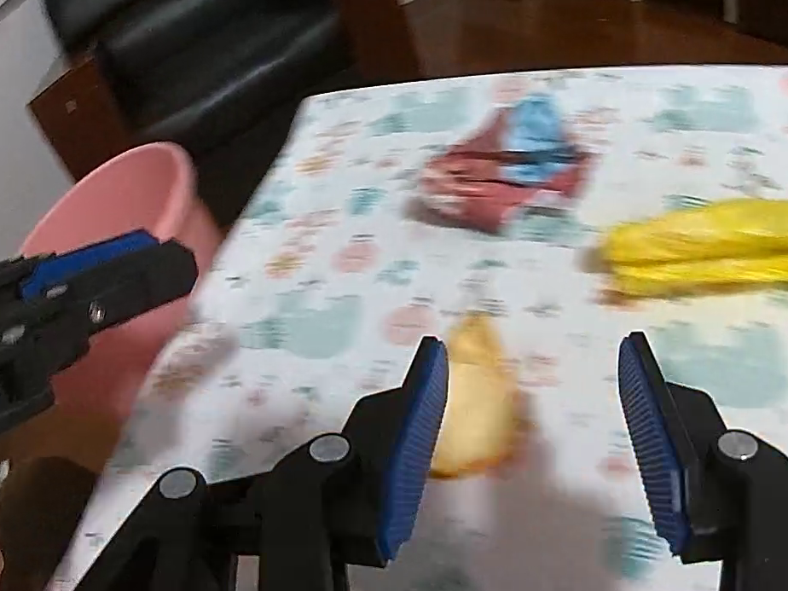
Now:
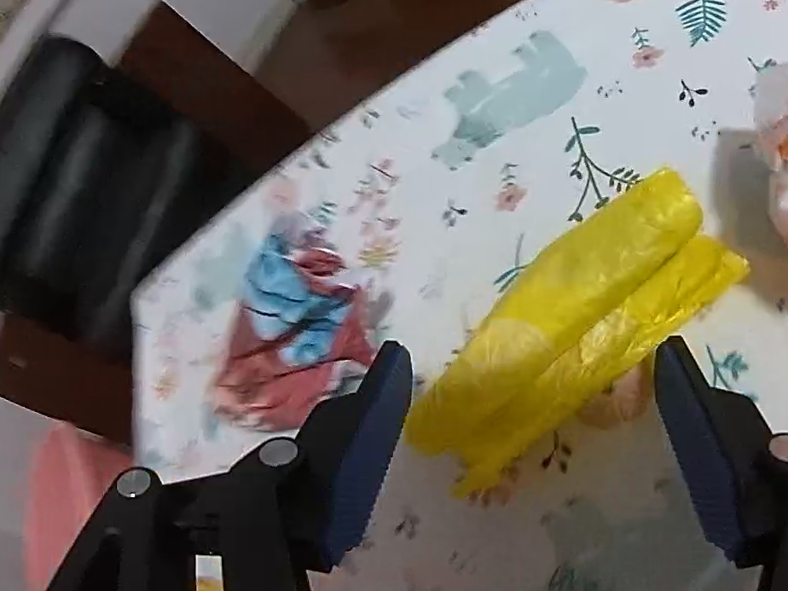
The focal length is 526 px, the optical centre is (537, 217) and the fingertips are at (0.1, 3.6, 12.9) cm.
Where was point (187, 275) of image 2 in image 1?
[383, 102]
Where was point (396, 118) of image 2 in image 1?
[624, 87]
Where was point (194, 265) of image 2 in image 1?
[395, 99]
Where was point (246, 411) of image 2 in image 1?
[453, 190]
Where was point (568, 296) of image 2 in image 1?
[745, 228]
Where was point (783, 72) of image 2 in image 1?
out of view
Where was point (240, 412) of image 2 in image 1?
[447, 187]
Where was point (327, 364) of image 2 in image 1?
[534, 189]
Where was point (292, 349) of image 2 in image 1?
[511, 169]
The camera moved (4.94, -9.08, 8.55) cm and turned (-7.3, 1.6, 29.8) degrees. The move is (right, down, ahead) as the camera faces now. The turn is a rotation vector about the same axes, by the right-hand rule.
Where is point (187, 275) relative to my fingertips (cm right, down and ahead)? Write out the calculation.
Match in image 1: (383, 102)
Lens distortion: too large to triangulate
Depth by eye ≈ 25.8 cm
Right of the camera ≈ -20.5 cm
Down from the camera ≈ 3.4 cm
From the fingertips = (right, down, depth) − fingertips = (-20.5, 3.4, 25.8) − (0.1, 3.6, 12.9) = (-20.6, -0.2, 12.9) cm
Between the fingers? no
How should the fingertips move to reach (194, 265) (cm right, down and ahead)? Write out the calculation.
Match in image 1: (395, 99)
Lens distortion: too large to triangulate
Depth by eye ≈ 25.7 cm
Right of the camera ≈ -19.9 cm
Down from the camera ≈ 2.8 cm
From the fingertips = (right, down, depth) − fingertips = (-19.9, 2.8, 25.7) − (0.1, 3.6, 12.9) = (-20.0, -0.8, 12.8) cm
Between the fingers? no
